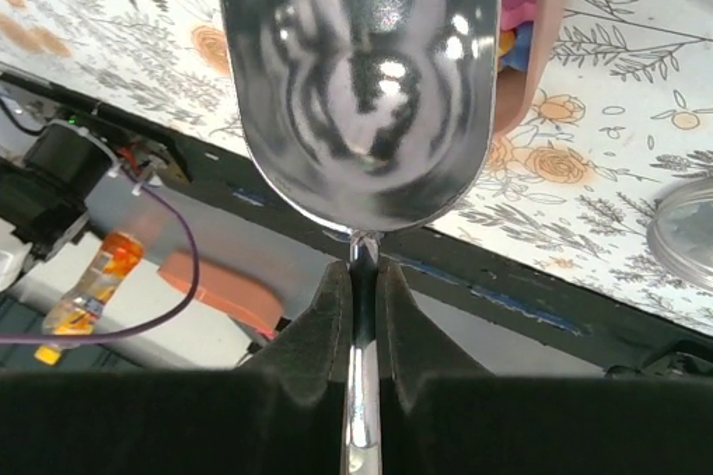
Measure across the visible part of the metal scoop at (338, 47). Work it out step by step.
Physical size ≈ 5.8 cm
Endpoints: (230, 47), (496, 47)
Size in the image = 496 - 230 = 266 px
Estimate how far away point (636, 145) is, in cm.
22.6
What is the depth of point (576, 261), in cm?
32.7
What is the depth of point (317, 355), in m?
0.08
